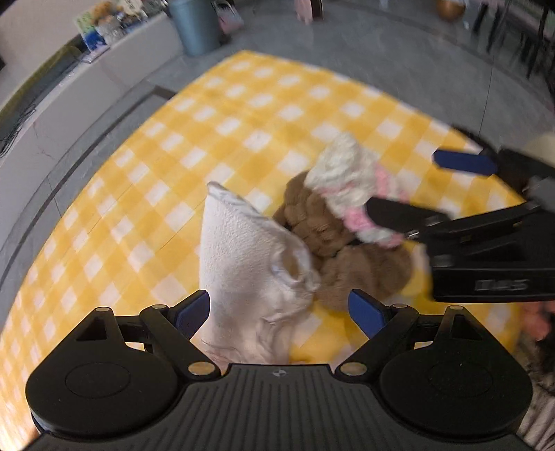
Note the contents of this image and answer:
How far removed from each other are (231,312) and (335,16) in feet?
5.990

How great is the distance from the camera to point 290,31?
113.7 cm

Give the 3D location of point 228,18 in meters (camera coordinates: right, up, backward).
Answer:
(-0.293, 1.237, -1.112)

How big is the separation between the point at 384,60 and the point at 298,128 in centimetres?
105.9

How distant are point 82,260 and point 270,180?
23.5 centimetres

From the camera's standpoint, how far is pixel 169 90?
39.99 inches

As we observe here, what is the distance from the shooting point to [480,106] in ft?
2.550

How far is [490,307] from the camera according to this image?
169 millimetres

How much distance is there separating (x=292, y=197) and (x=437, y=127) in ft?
0.699

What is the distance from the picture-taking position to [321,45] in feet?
3.366

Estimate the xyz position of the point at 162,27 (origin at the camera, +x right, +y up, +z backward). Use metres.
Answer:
(-0.623, 1.096, -0.961)

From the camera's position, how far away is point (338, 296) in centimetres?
16.9

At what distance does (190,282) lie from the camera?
0.696 ft

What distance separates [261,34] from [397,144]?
1.376 meters

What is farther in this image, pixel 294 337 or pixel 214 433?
pixel 294 337

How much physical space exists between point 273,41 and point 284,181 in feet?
4.176

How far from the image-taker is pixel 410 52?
0.963 meters

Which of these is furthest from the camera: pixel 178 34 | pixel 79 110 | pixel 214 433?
pixel 178 34

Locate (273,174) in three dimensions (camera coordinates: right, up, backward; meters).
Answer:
(-0.005, 0.054, -0.247)

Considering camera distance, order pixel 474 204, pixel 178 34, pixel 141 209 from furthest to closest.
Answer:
pixel 178 34
pixel 141 209
pixel 474 204

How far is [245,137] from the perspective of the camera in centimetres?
27.2

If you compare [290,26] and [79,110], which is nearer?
[79,110]

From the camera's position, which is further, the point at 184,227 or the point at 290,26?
the point at 290,26
